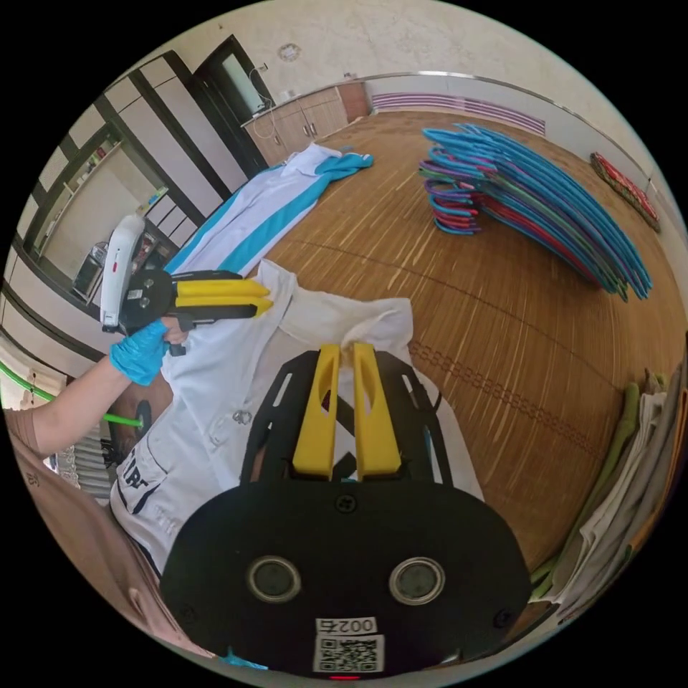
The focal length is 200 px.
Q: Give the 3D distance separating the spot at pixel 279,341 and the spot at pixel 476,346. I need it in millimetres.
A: Straight line: 271 millimetres.
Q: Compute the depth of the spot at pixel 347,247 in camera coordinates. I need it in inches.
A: Somewhere near 13.1 inches.
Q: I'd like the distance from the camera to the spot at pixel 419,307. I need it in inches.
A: About 10.1 inches.
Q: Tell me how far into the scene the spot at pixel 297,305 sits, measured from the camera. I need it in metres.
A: About 0.294 metres from the camera.
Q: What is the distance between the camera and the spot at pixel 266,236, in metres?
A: 0.422 metres, roughly.
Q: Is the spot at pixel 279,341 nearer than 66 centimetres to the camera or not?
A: Yes
